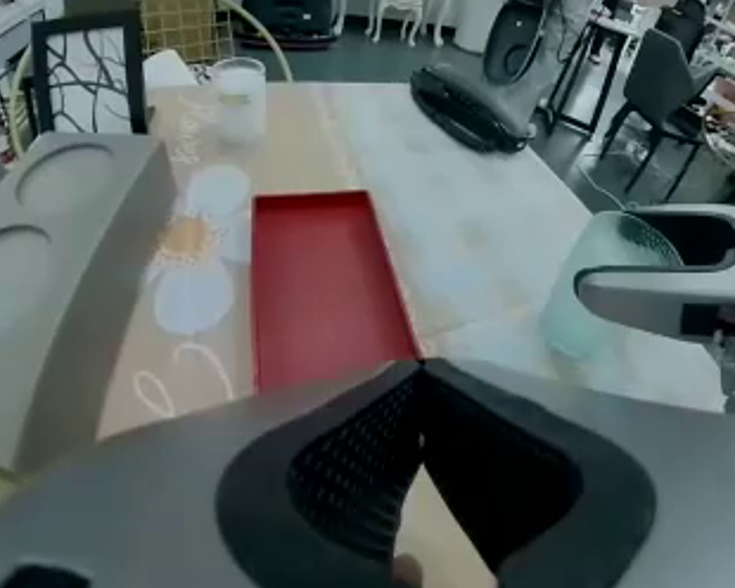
What's the as-the-crow-flies distance from the surface at (x=318, y=259) to the surface at (x=456, y=84) in centimetres? Reply in plain English.
Straight-line distance, the surface at (x=318, y=259) to the surface at (x=456, y=84): 31.5 centimetres.
Where along the depth axis is the surface at (x=496, y=48), counting from the camera in centimetres? Answer in a sentence.
Seen from the camera, the surface at (x=496, y=48) lies at a depth of 132.5 centimetres.
I'm checking: the surface at (x=233, y=425) further than 20 centimetres from the camera? Answer yes or no.
No
Depth reading at the surface at (x=318, y=259) in centimetres? Answer in a sentence.
The surface at (x=318, y=259) lies at roughly 28.2 centimetres from the camera.
What's the range from the camera to the surface at (x=456, y=84) in centimetres? Answer in a sentence.
The surface at (x=456, y=84) lies at roughly 40.4 centimetres from the camera.
What's the camera depth reading for the surface at (x=280, y=399) in centimetres? Answer in a sentence.
The range from the camera to the surface at (x=280, y=399) is 9.7 centimetres.
